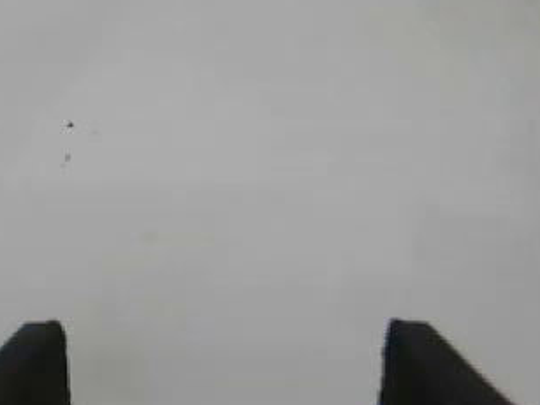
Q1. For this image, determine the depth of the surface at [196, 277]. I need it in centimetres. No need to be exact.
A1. about 39 centimetres

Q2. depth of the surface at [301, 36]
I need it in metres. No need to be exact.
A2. about 0.48 metres

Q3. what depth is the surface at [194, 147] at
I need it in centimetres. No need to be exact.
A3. about 43 centimetres

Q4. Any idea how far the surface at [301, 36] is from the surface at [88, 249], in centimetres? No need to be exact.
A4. about 16 centimetres

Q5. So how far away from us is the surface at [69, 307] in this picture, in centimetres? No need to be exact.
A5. about 39 centimetres

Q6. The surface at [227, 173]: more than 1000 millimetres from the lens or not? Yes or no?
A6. no

